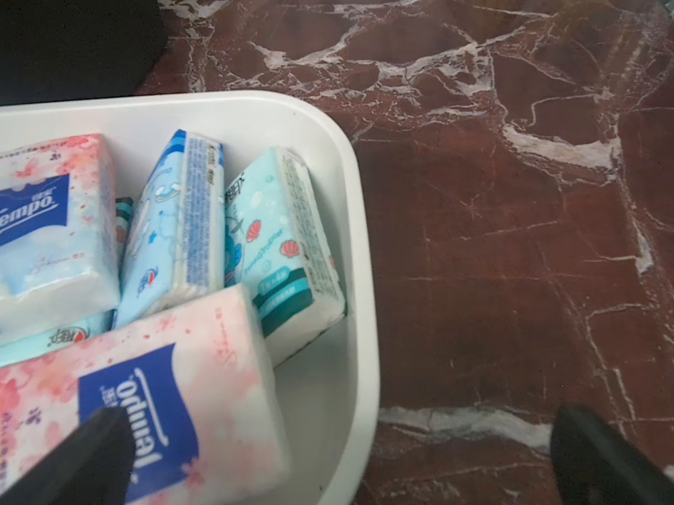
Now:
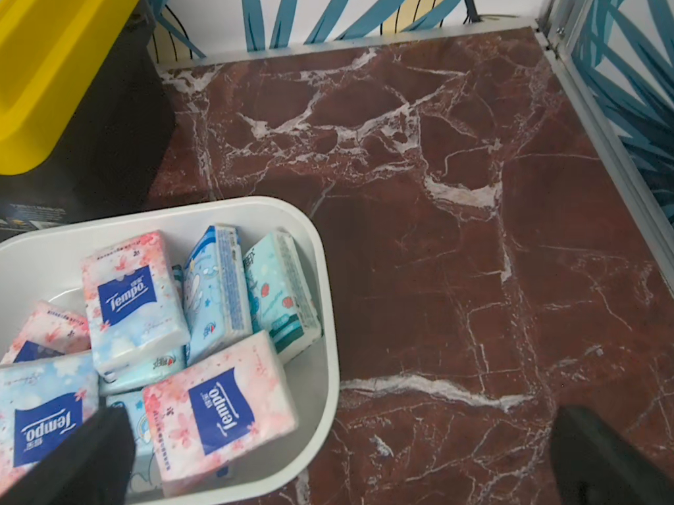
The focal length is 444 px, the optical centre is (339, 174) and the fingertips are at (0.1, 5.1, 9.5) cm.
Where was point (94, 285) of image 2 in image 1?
out of view
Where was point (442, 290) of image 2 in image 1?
[540, 278]
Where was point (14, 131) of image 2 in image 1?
out of view
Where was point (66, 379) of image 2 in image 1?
out of view
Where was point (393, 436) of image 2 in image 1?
out of view
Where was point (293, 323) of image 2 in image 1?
[295, 282]
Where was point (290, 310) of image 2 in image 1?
[292, 261]
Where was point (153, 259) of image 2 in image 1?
[80, 167]
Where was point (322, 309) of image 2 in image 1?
[351, 278]
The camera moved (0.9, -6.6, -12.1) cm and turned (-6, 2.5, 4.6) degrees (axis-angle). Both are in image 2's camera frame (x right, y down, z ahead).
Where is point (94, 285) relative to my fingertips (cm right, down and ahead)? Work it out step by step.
Same point in image 1: out of view, so can't triangulate
Estimated depth ≈ 28.9 cm
Right of the camera ≈ -15.9 cm
Down from the camera ≈ 6.7 cm
From the fingertips = (right, down, depth) - fingertips = (-15.9, 6.7, 28.9) - (0.1, 5.1, 9.5) = (-16.0, 1.6, 19.4) cm
Between the fingers? no
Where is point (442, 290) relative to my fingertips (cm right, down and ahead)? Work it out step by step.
Same point in image 1: (540, 278)
Lens distortion: small
With the camera's turn undone = (540, 278) rotated by (6, -2.5, -4.6) degrees = (520, 214)
Parallax in x = 520 - 442 = 78 px
Pixels from centre = 520 - 339 = 181 px
Depth = (focal length × move right - pixels from centre × move ahead) / parallax = (444 × 0.9 - 181 × (-12.1)) / 78 = (399.6 - (-2190.1)) / 78 = 2589.7 / 78 = 33.2 cm
Right of the camera ≈ 7.7 cm
Down from the camera ≈ 8.1 cm
From the fingertips = (right, down, depth) - fingertips = (7.7, 8.1, 33.2) - (0.1, 5.1, 9.5) = (7.6, 3.0, 23.7) cm
Between the fingers? no
